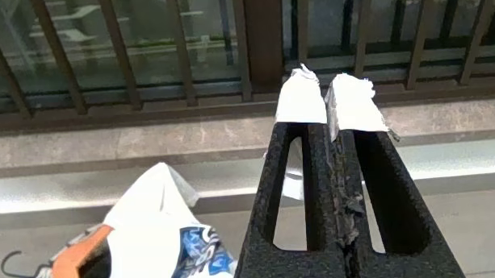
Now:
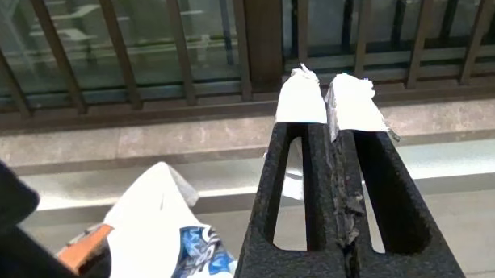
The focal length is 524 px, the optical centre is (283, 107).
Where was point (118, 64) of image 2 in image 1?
[118, 65]
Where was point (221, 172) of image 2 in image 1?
[221, 173]
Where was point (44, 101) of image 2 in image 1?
[44, 101]
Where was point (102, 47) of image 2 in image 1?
[102, 47]
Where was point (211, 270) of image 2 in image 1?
[212, 270]
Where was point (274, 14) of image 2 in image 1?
[274, 15]
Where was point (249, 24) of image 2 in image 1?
[249, 25]
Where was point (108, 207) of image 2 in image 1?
[108, 208]
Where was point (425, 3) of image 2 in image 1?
[424, 4]
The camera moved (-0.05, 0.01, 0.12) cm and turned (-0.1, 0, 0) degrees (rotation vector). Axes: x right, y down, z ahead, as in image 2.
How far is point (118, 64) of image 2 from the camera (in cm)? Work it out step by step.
Match in image 1: (118, 65)
Lens distortion: small
With the camera's turn undone = (118, 65) rotated by (0.1, 0, 0) degrees = (118, 64)
Shift in x = 118 - 118 = 0 px, too small to triangulate
Depth by eye ≈ 118.6 cm
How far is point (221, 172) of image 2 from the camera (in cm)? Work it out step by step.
Match in image 1: (221, 173)
Lens distortion: small
With the camera's turn undone = (221, 173) rotated by (0.1, 0, 0) degrees = (221, 172)
Shift in x = 221 - 221 = 0 px, too small to triangulate
Depth by eye ≈ 134.8 cm
